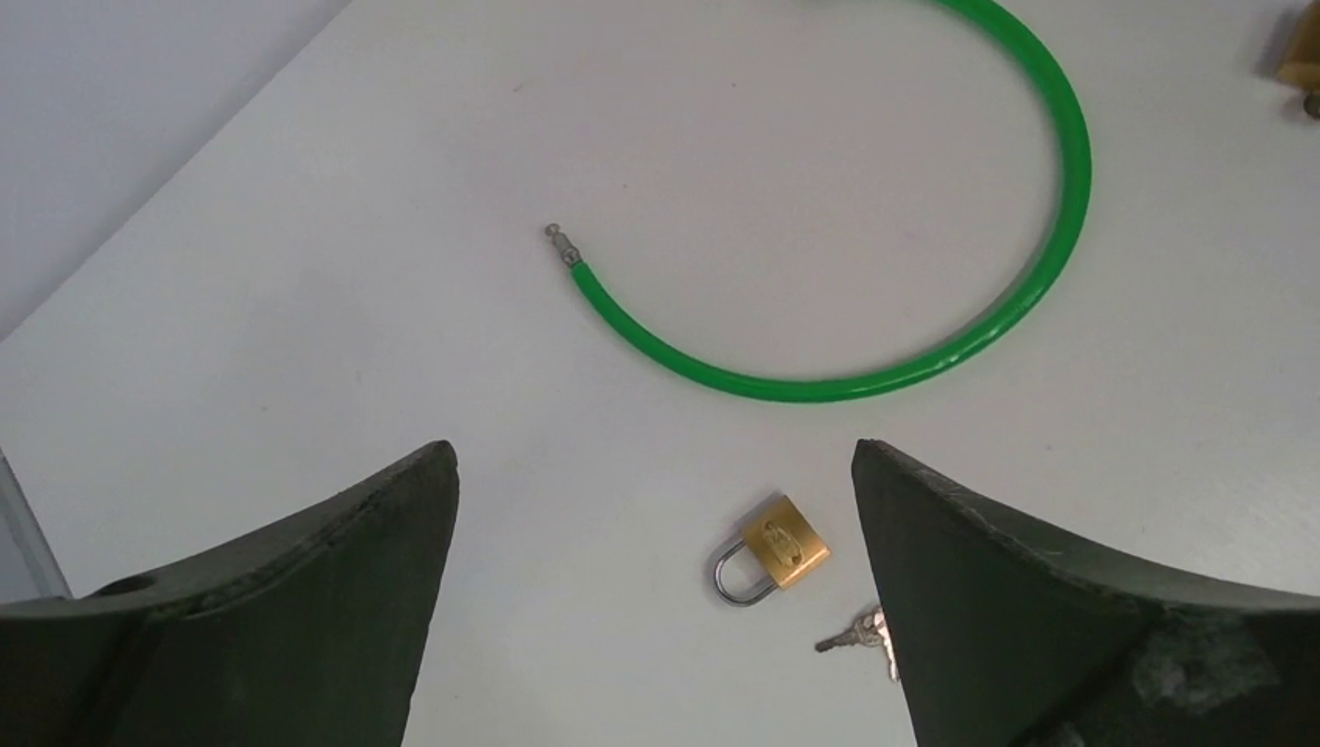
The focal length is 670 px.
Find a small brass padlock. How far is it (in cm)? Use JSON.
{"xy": [782, 537], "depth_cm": 33.2}
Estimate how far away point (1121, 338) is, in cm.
32.9
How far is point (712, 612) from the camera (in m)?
0.342
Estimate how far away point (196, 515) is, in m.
0.430
